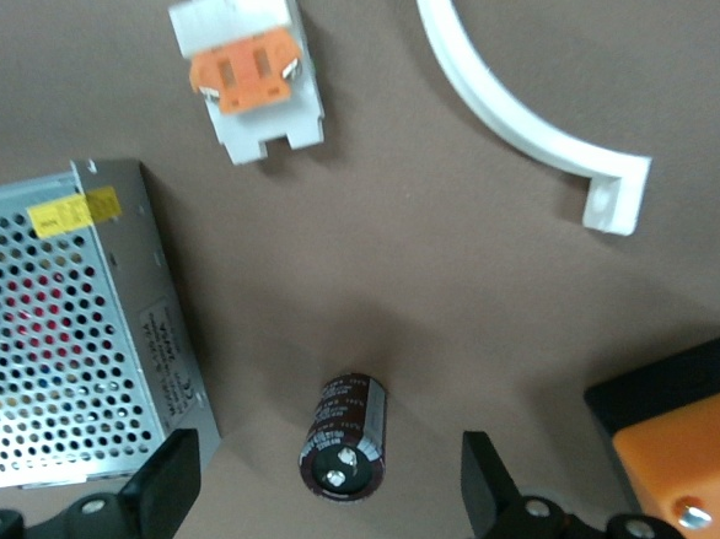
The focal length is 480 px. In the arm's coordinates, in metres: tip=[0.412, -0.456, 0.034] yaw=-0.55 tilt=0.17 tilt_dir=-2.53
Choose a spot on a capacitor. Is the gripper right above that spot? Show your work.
Capacitor: at (343, 434)
Going straight down, the gripper lands at: (330, 460)
Offset right in the picture ~ 0.005 m
Offset up in the picture ~ 0.010 m
Picture right, in the arm's axes = (cos(yaw), sin(yaw)) = (cos(-0.55), sin(-0.55)) = (0.853, -0.523)
Picture up, in the arm's axes = (-sin(yaw), cos(yaw)) = (0.523, 0.853)
Move = offset right * picture right + offset up * picture up = 0.005 * (0.853, -0.523) + 0.010 * (0.523, 0.853) = (0.009, 0.006) m
Target = tip + move = (0.412, -0.456) + (0.009, 0.006) = (0.421, -0.450) m
Distance to move = sqrt(0.009**2 + 0.006**2) = 0.011 m
Lined up (within 0.02 m)? 0.011 < 0.02, so yes
